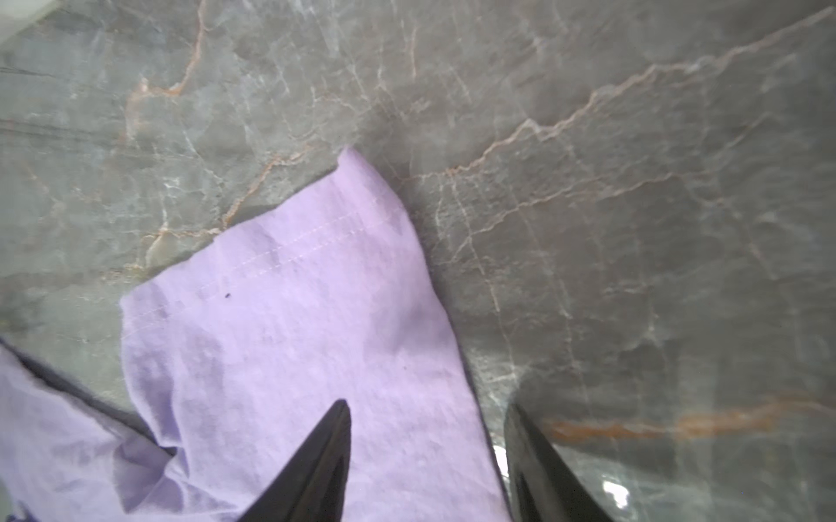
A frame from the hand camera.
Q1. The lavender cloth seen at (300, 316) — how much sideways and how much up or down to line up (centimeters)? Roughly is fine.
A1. left by 5, then up by 1

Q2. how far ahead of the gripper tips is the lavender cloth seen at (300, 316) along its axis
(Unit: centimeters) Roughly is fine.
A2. 3

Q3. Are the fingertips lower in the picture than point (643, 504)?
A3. no

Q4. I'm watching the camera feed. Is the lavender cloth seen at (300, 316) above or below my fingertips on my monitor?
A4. above

